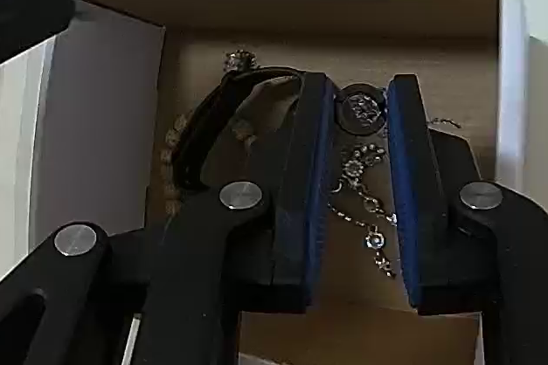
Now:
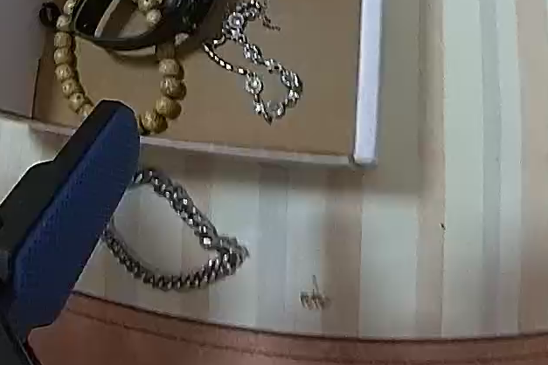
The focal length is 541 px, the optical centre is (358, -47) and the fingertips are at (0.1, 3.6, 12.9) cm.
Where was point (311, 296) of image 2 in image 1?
out of view
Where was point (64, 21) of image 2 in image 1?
[167, 155]
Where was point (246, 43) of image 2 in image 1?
[365, 195]
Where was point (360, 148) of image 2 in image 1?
out of view
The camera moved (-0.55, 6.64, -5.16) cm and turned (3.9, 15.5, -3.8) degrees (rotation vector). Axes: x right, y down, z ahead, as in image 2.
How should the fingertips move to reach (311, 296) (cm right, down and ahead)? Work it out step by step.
In image 1: out of view, so can't triangulate
Estimated depth ≈ 19.3 cm
Right of the camera ≈ -2.0 cm
Down from the camera ≈ 14.4 cm
Offset = (right, down, depth) − fingertips = (-2.0, 14.4, 19.3) − (0.1, 3.6, 12.9) = (-2.1, 10.8, 6.4) cm
Would the fingertips close on that exact spot? no
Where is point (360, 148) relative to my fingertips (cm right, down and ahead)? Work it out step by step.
In image 1: out of view, so can't triangulate
Estimated depth ≈ 15.2 cm
Right of the camera ≈ 0.1 cm
Down from the camera ≈ 5.7 cm
Offset = (right, down, depth) − fingertips = (0.1, 5.7, 15.2) − (0.1, 3.6, 12.9) = (0.0, 2.1, 2.3) cm
Would the fingertips close on that exact spot? no
